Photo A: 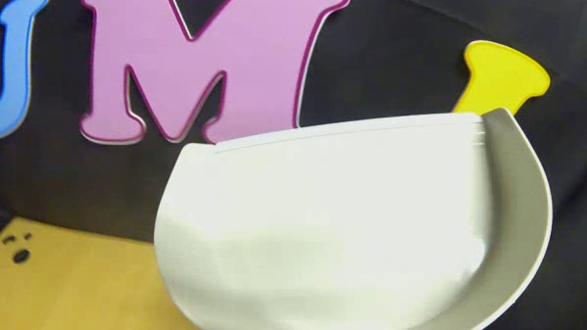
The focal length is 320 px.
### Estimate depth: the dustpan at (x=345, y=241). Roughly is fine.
about 16 cm

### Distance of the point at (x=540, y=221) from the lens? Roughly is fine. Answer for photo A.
about 10 cm

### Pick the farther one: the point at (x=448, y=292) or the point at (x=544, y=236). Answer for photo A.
the point at (x=448, y=292)

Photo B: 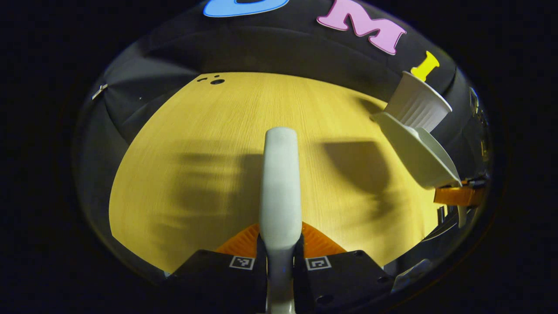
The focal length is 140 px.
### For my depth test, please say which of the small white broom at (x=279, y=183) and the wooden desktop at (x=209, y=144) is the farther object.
the wooden desktop

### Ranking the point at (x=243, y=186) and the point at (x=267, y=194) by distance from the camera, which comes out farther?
the point at (x=243, y=186)

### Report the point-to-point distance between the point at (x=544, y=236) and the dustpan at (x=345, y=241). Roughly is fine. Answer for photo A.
about 10 cm

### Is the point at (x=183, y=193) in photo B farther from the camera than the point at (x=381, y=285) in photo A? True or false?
true

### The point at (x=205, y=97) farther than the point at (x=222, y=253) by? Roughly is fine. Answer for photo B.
about 23 cm

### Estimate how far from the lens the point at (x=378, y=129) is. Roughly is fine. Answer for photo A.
about 18 cm

